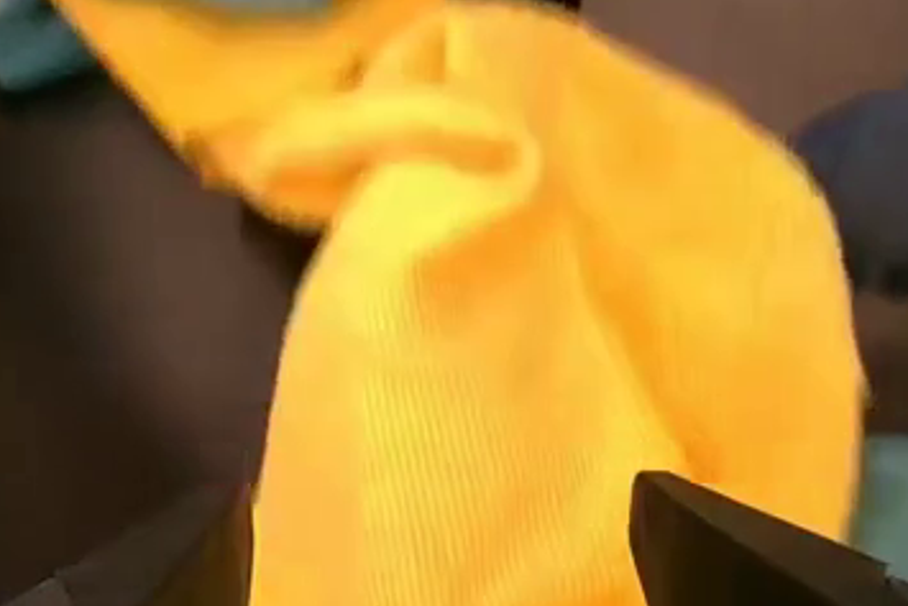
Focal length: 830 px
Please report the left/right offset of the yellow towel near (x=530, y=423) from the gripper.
That's 2.4 cm right.
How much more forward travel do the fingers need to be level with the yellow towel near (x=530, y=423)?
Close to 6.9 cm.
